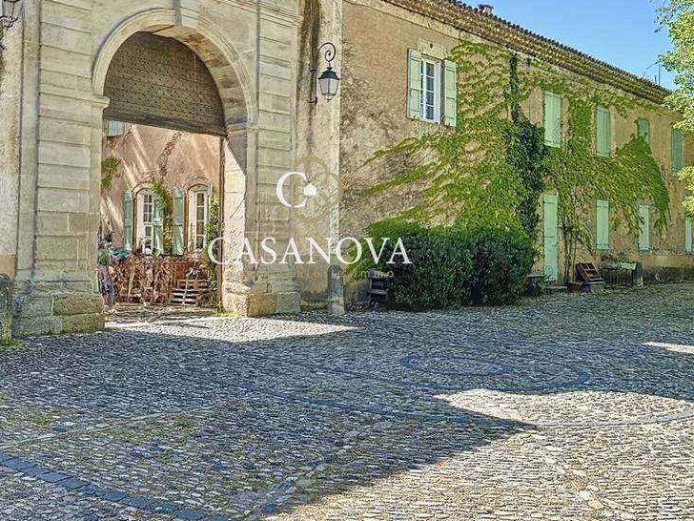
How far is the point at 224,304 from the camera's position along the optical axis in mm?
11152

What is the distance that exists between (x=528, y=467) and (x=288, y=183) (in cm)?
769

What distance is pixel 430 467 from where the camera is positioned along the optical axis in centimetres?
407

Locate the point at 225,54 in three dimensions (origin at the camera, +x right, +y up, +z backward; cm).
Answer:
(-164, 277, -1028)

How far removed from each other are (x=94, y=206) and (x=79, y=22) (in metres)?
2.10

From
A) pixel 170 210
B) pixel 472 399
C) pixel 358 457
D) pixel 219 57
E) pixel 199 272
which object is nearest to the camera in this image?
pixel 358 457

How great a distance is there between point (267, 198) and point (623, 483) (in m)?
7.68

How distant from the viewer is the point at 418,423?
199 inches

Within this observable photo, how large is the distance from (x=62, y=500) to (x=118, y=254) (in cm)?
1199

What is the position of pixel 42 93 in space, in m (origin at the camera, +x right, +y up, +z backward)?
(-3.32, 1.81, -8.23)

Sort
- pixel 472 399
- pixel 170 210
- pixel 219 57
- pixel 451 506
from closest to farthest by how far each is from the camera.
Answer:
1. pixel 451 506
2. pixel 472 399
3. pixel 219 57
4. pixel 170 210

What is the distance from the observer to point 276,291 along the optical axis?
11021mm

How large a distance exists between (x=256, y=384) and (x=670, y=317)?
27.3ft

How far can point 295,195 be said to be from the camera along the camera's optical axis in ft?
37.5

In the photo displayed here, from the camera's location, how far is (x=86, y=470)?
3.80 meters

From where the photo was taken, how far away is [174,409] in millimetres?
5162

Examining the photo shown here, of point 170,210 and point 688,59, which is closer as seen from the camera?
point 688,59

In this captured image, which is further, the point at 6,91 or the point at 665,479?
the point at 6,91

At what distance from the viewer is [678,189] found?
22.9 meters

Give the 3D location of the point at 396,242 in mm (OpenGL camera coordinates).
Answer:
(787, 292, -12616)

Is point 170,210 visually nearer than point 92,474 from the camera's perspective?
No

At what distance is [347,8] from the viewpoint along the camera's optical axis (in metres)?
12.1

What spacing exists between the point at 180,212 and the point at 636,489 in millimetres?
12907
